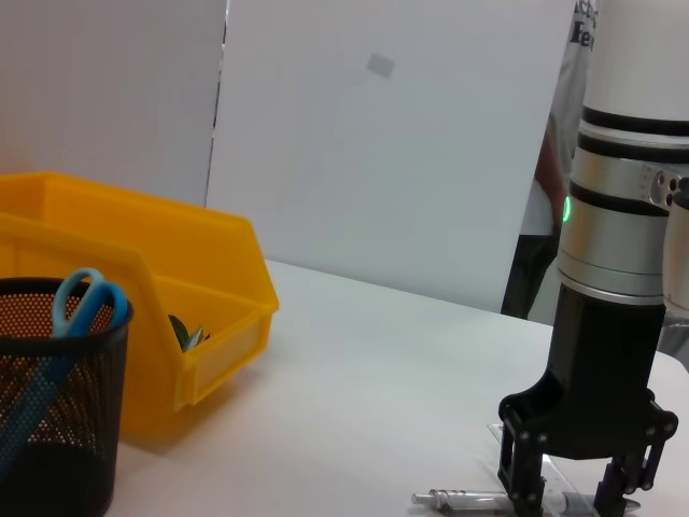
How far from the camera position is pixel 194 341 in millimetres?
474

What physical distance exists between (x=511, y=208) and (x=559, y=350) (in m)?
0.457

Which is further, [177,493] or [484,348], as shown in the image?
[484,348]

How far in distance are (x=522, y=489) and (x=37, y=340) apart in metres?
0.261

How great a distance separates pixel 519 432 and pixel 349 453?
11.9 centimetres

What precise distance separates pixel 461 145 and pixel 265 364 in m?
0.385

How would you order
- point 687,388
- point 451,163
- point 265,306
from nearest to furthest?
1. point 265,306
2. point 687,388
3. point 451,163

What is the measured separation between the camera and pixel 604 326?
1.077 ft

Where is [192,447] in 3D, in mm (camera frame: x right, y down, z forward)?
(-88, 114, 401)

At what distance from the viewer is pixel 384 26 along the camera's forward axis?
762 millimetres

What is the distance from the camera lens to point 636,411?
13.57 inches

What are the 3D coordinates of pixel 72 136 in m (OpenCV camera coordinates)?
(-0.228, -0.108, 0.570)

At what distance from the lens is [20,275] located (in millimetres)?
397

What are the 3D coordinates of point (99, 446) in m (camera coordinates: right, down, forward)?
(-0.112, 0.088, 0.312)

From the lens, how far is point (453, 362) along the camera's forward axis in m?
0.610

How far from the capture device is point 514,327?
741 millimetres

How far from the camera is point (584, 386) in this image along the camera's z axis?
33.9cm

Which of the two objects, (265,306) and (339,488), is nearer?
(339,488)

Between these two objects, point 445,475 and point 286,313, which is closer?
point 445,475

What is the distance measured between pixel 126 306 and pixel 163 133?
43.8 cm

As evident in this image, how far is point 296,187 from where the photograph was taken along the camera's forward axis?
82.3 cm

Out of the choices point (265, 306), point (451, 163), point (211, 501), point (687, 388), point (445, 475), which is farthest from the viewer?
point (451, 163)

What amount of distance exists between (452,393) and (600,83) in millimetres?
310
